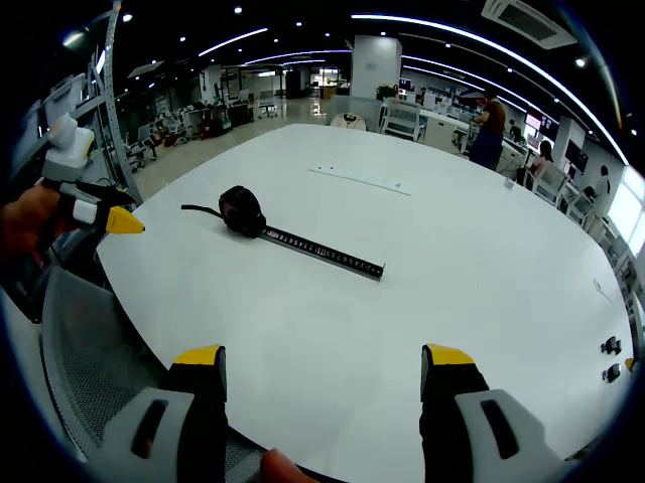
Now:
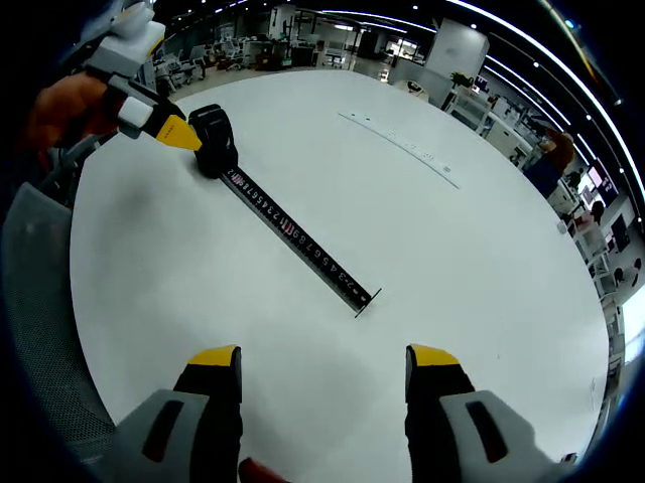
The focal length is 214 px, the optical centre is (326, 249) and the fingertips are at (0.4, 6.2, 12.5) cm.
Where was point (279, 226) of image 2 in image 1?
[315, 253]
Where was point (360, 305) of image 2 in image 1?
[377, 276]
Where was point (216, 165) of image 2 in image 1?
[253, 228]
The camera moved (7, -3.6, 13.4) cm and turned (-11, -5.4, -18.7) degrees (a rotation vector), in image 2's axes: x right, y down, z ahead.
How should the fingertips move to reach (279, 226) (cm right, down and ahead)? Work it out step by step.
In image 1: (315, 253)
Lens distortion: small
With the camera's turn undone = (315, 253) rotated by (11, 5.4, 18.7) degrees = (341, 212)
Disparity in x = 341 − 279 = 62 px
Pixels from centre = 341 − 326 = 15 px
Depth = (focal length × move right − pixels from centre × move ahead) / disparity = (214 × 7 − 15 × 13.4) / 62 = (1498 − 201) / 62 = 1297 / 62 = 20.9 cm
Right of the camera = (x − centre x) × depth / focal length = (279 − 326) × 20.9 / 214 = -4.6 cm
Down from the camera = (y − centre y) × depth / focal length = (226 − 249) × 20.9 / 214 = -2.2 cm
Offset = (right, down, depth) − fingertips = (-4.6, -2.2, 20.9) − (0.4, 6.2, 12.5) = (-5.0, -8.4, 8.4) cm
Would the fingertips close on that exact spot? no
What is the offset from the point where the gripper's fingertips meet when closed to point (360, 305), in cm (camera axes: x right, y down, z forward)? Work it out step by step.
In image 1: (377, 276)
Lens distortion: small
With the camera's turn undone = (377, 276) rotated by (11, 5.4, 18.7) degrees = (393, 254)
Disparity in y = 254 − 305 = -51 px
Pixels from centre = 254 − 249 = 5 px
Depth = (focal length × move down − pixels from centre × move ahead) / disparity = (214 × (-3.6) − 5 × 13.4) / (-51) = (-770.4 − 67) / (-51) = -837.4 / (-51) = 16.4 cm
Right of the camera ≈ 2.7 cm
Down from the camera ≈ 4.5 cm
Offset = (right, down, depth) − fingertips = (2.7, 4.5, 16.4) − (0.4, 6.2, 12.5) = (2.3, -1.7, 3.9) cm
Would the fingertips close on that exact spot? no
